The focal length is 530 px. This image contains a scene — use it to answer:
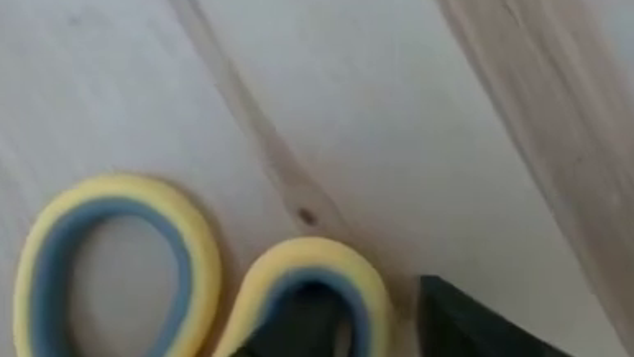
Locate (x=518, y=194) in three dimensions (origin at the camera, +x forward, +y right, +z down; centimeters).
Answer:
(9.5, 3.6, 0.3)

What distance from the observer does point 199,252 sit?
0.09 meters

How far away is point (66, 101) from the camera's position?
0.09 meters

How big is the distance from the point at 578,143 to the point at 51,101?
94 millimetres

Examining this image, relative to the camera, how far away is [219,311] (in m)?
0.09

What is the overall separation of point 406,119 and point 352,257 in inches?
1.03

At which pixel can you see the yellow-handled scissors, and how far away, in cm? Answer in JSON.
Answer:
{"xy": [202, 295], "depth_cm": 9.2}

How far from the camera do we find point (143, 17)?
0.09 m

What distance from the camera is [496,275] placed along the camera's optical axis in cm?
9.5

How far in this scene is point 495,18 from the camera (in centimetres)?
9.4

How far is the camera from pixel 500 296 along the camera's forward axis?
95 millimetres

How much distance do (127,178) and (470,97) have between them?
6.2 cm

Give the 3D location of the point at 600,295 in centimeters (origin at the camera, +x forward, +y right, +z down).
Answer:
(9.5, 5.1, 2.1)

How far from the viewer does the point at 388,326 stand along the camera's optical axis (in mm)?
92

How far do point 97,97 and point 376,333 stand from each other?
6.4cm
